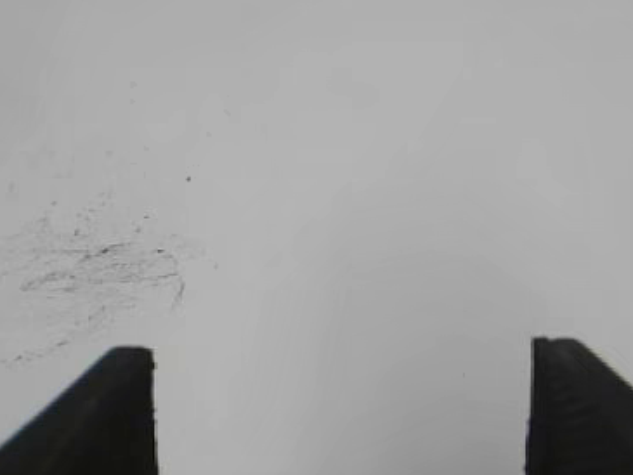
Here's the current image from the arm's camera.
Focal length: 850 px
relative depth point [130, 40] wrt point [514, 318]:
102 millimeters
relative depth point [437, 179] wrt point [342, 385]:
67 millimeters
point [52, 299] camera distance:
402 millimeters
viewer distance to point [172, 286]:
407 millimeters
